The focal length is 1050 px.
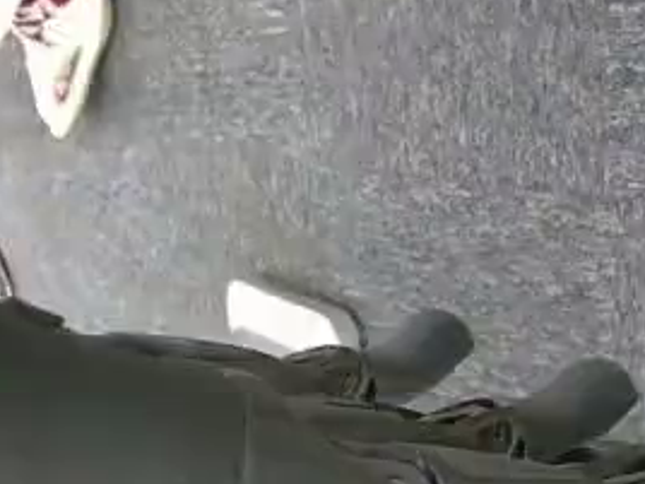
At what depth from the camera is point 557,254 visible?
916 mm

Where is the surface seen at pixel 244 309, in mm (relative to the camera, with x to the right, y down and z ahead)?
(-94, 86, 1418)

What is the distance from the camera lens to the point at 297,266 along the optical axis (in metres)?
1.336

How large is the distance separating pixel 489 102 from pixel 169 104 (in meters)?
0.723

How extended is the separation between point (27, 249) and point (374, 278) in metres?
1.287

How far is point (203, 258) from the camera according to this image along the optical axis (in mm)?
1574

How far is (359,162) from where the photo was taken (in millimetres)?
1171

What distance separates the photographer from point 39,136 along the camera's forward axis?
6.949 feet

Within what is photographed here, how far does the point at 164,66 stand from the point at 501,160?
0.743 meters

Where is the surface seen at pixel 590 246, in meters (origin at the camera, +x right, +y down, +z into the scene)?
(0.230, 0.005, 0.877)

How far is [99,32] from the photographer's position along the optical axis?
1744mm

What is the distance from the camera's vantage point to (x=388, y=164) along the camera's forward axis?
1.123 meters

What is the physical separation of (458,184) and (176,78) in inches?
25.25

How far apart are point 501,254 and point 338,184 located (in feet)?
0.950

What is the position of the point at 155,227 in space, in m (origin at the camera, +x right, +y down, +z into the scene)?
(-0.247, -0.025, 1.707)

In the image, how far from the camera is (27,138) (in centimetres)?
217.6

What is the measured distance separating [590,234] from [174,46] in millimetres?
833

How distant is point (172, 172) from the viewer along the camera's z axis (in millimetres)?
1609
